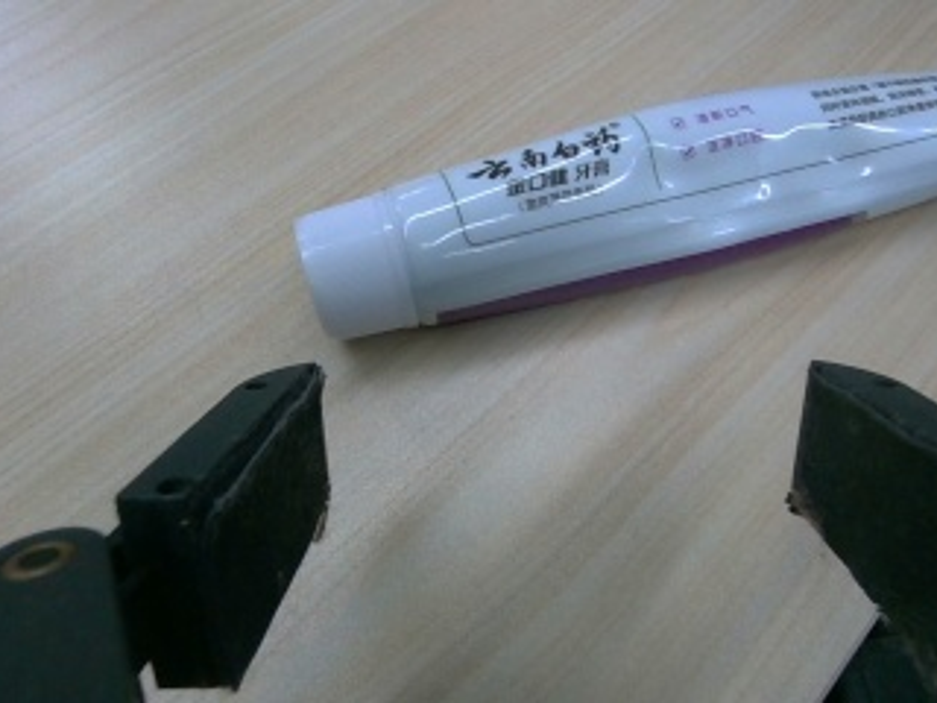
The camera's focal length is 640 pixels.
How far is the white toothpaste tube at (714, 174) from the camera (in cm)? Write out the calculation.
Real size ≈ 3.5 cm
Edge pixels: (696, 100), (734, 254)
Size in the image = sqrt((734 - 696)^2 + (254 - 100)^2) = 159 px
Depth = focal length * real size / size in the image = 640 * 3.5 / 159 = 14.1 cm
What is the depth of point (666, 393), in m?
0.137
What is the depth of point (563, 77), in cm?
18.2
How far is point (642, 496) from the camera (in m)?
0.127
